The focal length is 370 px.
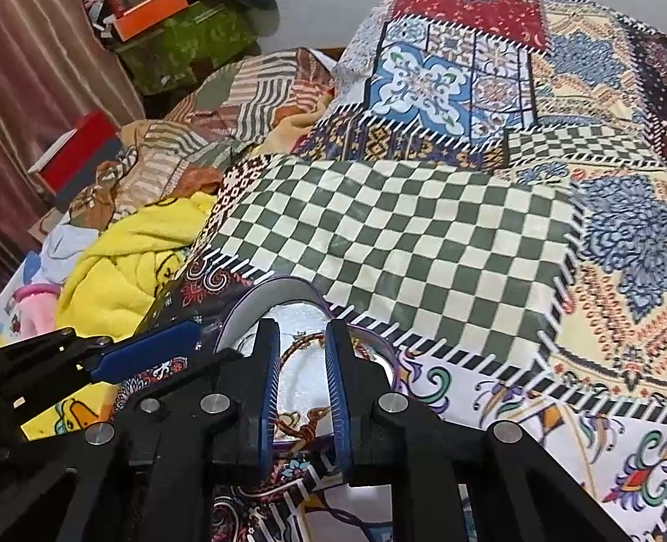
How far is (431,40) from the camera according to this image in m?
0.417

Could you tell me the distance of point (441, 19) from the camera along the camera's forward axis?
0.421 m

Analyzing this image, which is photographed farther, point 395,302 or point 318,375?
point 395,302

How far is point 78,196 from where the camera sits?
684mm

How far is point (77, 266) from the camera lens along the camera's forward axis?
36.9cm

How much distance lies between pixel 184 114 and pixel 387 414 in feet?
3.321

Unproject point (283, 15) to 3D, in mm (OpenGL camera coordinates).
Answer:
(-189, 1070, -1297)

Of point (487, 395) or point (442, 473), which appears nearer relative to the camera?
point (442, 473)

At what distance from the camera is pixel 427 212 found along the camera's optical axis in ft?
0.759

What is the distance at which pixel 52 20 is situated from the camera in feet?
3.150

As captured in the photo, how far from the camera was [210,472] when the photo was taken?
64 millimetres

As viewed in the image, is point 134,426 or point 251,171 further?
point 251,171

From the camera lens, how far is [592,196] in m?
0.201

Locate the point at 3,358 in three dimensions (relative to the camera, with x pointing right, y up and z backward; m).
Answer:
(-0.154, -0.047, -0.123)

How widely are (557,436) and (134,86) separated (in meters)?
1.794

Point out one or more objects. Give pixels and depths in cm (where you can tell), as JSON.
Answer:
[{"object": "tin", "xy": [268, 297], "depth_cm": 21.4}, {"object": "bracelet", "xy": [298, 354]}]

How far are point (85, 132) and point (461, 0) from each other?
0.990 m

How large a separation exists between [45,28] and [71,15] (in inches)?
4.99
